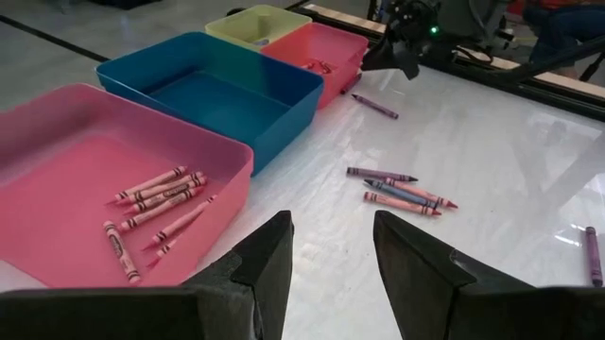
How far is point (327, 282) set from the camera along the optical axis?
29.1 centimetres

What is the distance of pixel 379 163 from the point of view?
43.1 centimetres

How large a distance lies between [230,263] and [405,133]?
47.0cm

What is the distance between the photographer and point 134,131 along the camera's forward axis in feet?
1.273

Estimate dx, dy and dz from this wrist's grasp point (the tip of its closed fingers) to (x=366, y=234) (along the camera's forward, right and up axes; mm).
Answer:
(229, 58, -49)

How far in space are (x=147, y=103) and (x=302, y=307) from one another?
0.991 ft

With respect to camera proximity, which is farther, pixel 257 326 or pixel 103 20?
pixel 103 20

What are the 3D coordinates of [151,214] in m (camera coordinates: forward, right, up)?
(0.312, -0.156, -0.043)

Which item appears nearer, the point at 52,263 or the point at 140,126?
the point at 52,263

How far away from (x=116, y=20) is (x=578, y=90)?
2.749 meters

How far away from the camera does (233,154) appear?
1.089 feet

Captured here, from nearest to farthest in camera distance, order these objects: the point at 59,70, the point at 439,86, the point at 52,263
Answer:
the point at 52,263, the point at 439,86, the point at 59,70

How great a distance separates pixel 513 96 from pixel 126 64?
73.4 centimetres

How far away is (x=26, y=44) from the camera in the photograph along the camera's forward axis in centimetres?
184.8

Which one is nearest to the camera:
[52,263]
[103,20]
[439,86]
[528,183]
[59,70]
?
[52,263]

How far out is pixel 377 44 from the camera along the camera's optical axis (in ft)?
1.702

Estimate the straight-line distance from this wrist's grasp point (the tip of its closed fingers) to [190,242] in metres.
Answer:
0.181

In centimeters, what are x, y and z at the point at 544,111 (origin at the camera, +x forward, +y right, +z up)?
(60.9, 48.1, 12.4)

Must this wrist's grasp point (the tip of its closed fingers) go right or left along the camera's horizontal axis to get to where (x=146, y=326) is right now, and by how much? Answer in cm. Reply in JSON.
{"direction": "left", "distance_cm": 2.9}

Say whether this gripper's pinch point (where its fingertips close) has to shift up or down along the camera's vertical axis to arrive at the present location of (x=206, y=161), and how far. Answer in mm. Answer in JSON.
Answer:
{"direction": "up", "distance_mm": 34}

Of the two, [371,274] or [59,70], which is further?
[59,70]

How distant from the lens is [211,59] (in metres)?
0.540

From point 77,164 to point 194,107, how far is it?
179 millimetres

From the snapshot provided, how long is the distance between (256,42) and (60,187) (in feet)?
1.735

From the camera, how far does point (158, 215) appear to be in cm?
31.8

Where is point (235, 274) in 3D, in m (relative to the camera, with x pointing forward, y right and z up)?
(0.063, -0.014, -0.021)

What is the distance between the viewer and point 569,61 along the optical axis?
55.7 cm
